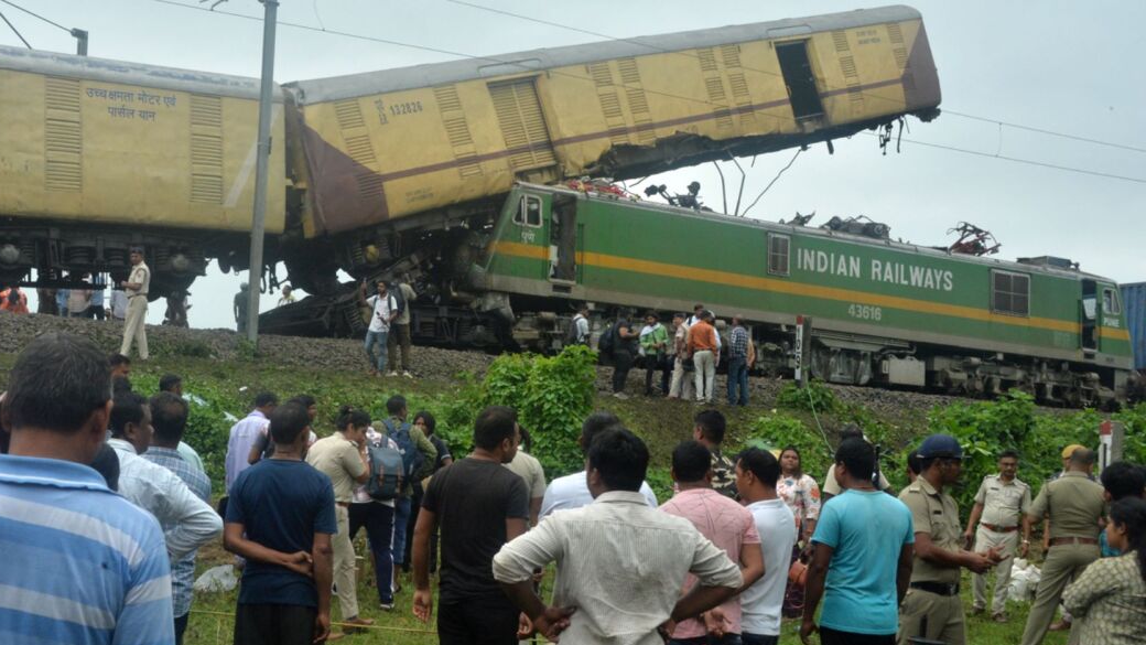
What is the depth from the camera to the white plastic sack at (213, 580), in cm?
917.2
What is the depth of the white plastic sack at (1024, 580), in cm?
1141.4
